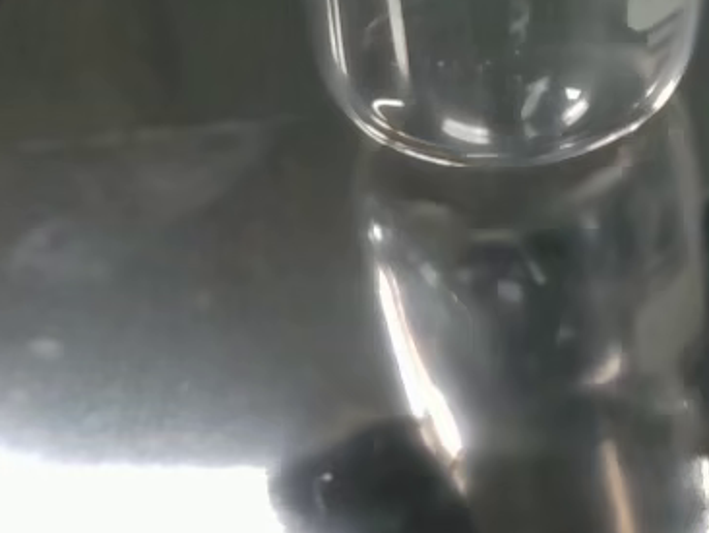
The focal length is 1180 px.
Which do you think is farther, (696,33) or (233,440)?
(696,33)

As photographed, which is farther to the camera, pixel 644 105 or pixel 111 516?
pixel 644 105

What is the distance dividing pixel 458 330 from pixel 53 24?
0.110 m

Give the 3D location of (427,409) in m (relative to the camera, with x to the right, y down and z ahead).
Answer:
(0.008, 0.016, 0.131)

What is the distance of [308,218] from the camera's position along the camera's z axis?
6.29 inches

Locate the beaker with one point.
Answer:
(506, 12)

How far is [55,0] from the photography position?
8.57 inches

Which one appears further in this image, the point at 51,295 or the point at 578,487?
the point at 51,295

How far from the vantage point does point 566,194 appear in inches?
6.04

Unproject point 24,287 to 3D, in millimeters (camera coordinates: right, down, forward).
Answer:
(-45, 3, 159)

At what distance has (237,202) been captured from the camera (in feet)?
0.541

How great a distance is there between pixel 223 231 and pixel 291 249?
0.011 metres

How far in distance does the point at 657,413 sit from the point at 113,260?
0.075 meters

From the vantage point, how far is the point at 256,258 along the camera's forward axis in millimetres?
155

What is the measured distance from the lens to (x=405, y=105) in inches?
6.52

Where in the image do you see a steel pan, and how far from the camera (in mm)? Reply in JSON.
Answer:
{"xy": [78, 283], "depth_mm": 157}

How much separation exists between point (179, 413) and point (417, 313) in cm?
3.1

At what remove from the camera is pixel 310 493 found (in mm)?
125

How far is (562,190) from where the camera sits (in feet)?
0.506
